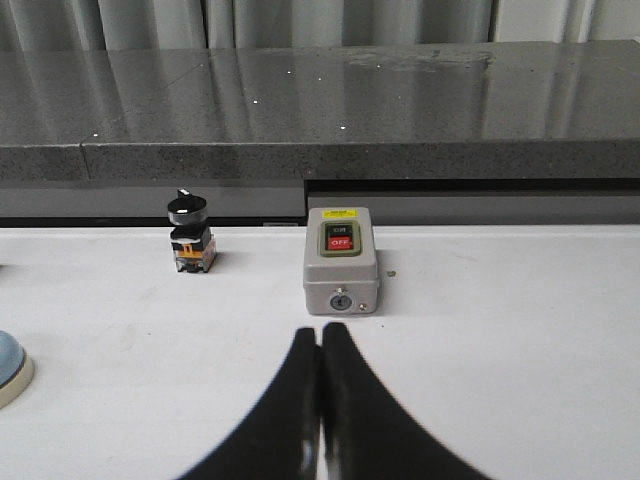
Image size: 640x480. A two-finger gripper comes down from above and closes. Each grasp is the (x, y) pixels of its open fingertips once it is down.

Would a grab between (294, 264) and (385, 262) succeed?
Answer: Yes

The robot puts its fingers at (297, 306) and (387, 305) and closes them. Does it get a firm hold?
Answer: No

